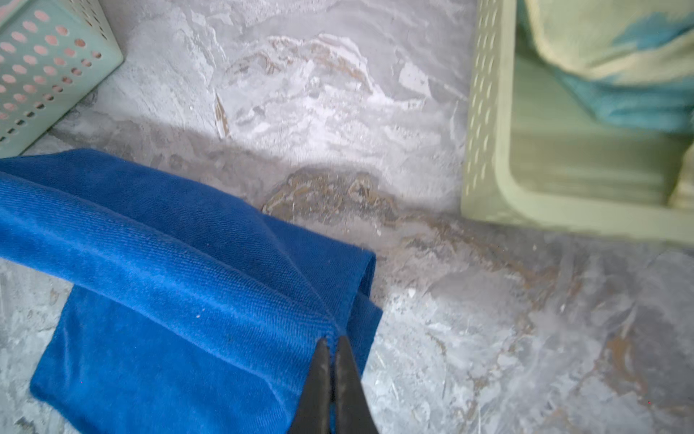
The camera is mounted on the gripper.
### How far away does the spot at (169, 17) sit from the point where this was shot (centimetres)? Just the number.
28.8

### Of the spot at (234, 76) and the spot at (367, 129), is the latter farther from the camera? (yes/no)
No

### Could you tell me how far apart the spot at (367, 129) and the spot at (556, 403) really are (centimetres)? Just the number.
21.3

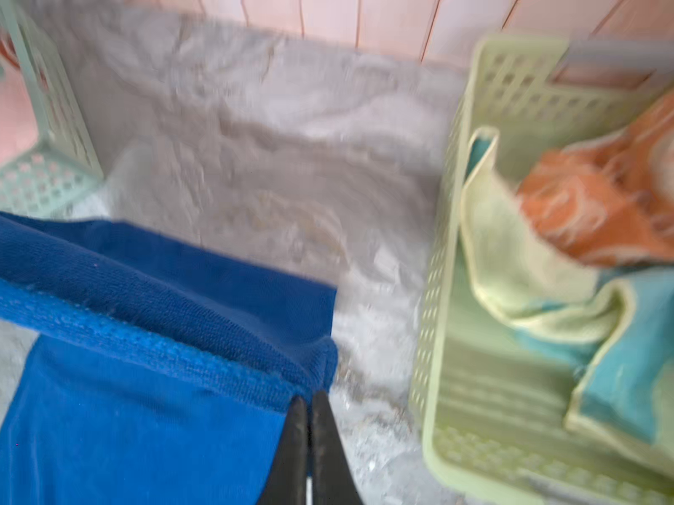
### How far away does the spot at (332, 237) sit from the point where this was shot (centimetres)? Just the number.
28.5

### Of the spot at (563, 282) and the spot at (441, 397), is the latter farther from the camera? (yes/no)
Yes

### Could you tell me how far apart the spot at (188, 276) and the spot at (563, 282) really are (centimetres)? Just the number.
30.5

